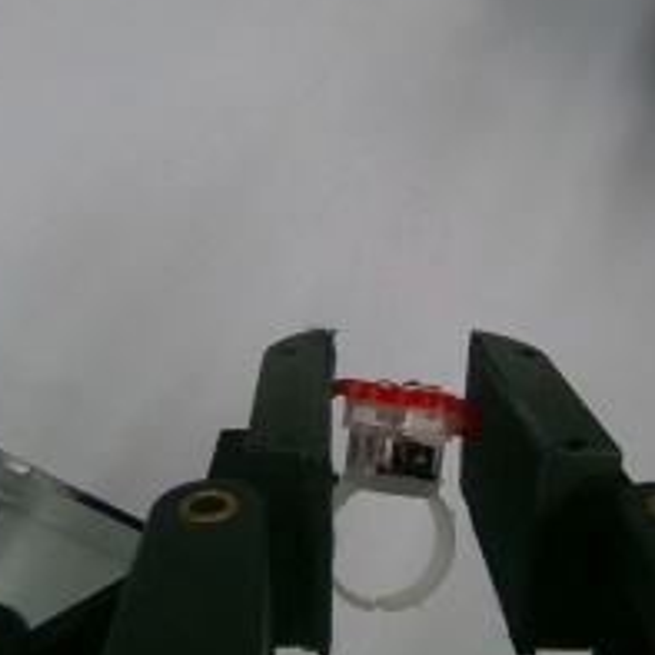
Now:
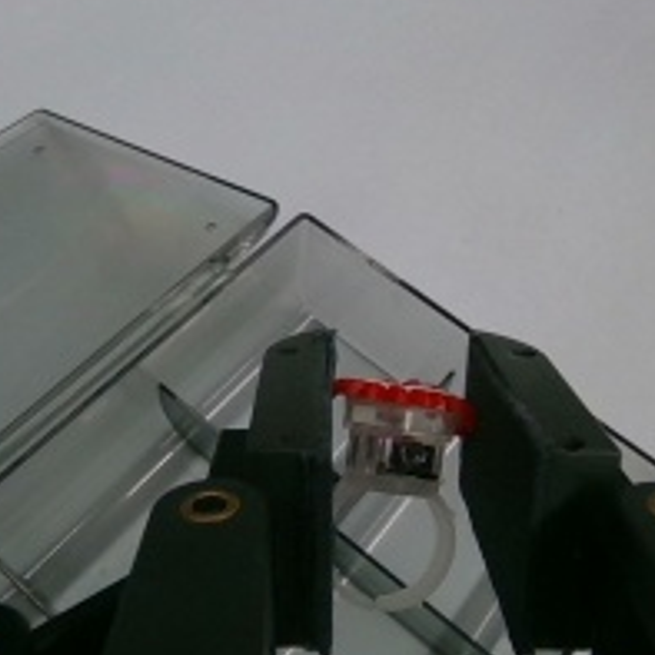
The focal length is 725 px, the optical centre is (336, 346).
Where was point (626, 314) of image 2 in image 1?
[251, 286]
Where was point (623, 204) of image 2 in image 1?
[251, 137]
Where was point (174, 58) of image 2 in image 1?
out of view
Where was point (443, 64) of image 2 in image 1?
out of view
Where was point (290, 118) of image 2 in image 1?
out of view
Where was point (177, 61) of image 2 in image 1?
out of view
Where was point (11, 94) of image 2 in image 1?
out of view
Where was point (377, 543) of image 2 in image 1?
out of view
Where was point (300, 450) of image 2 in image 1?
on the gripper
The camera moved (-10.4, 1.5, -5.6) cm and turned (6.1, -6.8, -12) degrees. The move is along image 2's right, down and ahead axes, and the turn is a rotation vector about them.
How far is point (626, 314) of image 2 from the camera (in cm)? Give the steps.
Same point in image 1: (251, 286)
Lens distortion: small
Corrected for the turn = (251, 286) rotated by (-6.1, 6.8, 12) degrees = (343, 356)
Disparity in x = 343 - 626 = -283 px
Pixels from centre = 343 - 336 = 7 px
Depth = (focal length · move right - pixels from centre · move ahead) / disparity = (725 · (-10.4) - 7 · (-5.6)) / (-283) = (-7540 - (-39.2)) / (-283) = -7500.8 / (-283) = 26.5 cm
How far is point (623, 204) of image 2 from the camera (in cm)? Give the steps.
Same point in image 1: (251, 137)
Lens distortion: small
Corrected for the turn = (251, 137) rotated by (-6.1, 6.8, 12) degrees = (374, 215)
Disparity in x = 374 - 623 = -249 px
Pixels from centre = 374 - 336 = 38 px
Depth = (focal length · move right - pixels from centre · move ahead) / disparity = (725 · (-10.4) - 38 · (-5.6)) / (-249) = (-7540 - (-212.8)) / (-249) = -7327.2 / (-249) = 29.4 cm
